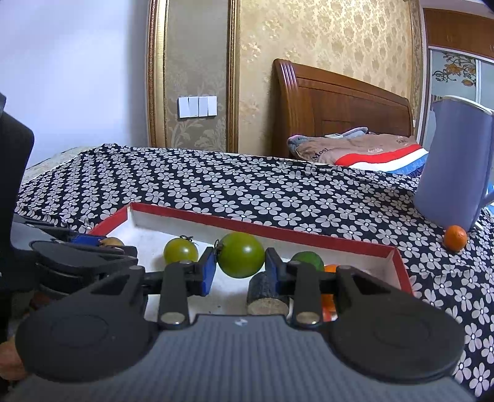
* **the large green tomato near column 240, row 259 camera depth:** 13.3 centimetres
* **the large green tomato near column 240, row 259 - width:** 3.0 centimetres
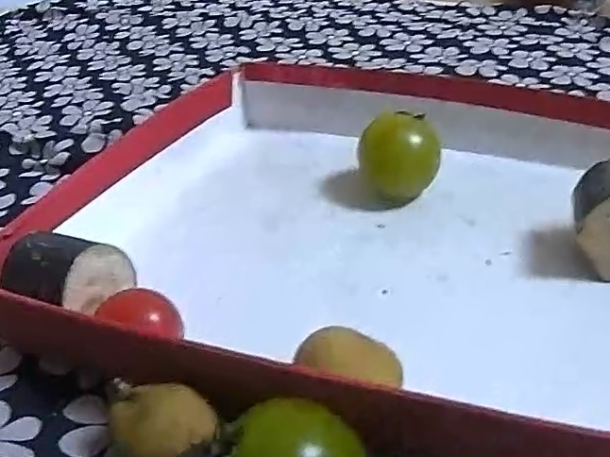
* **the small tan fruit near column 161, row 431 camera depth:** 16.9 centimetres
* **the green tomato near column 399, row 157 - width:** 3.4 centimetres
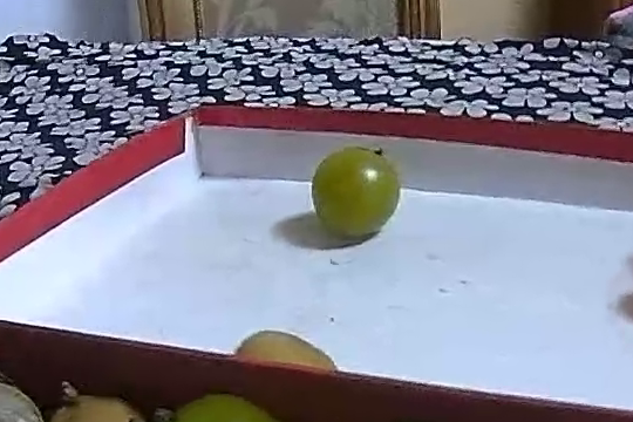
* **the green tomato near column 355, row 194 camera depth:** 33.0 centimetres
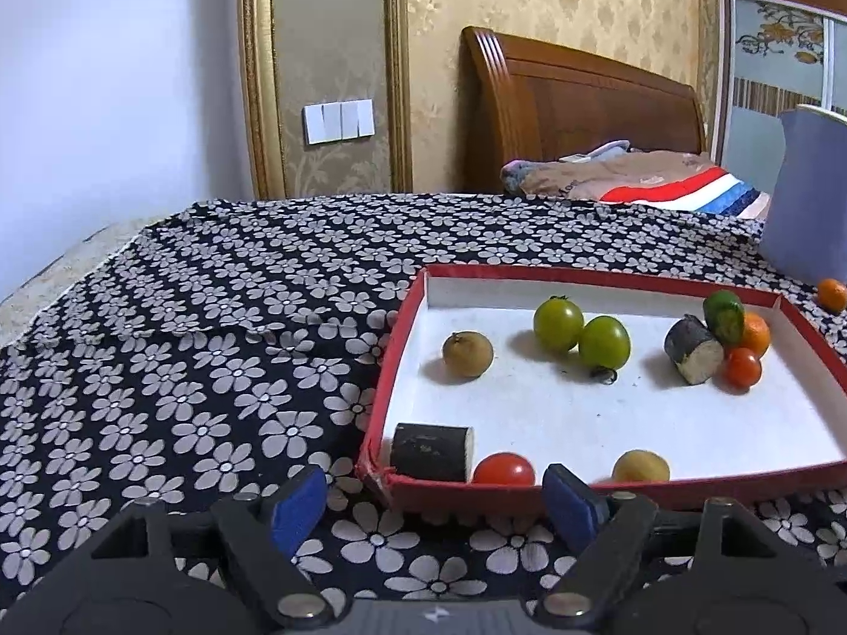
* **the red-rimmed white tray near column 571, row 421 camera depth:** 24.6 centimetres
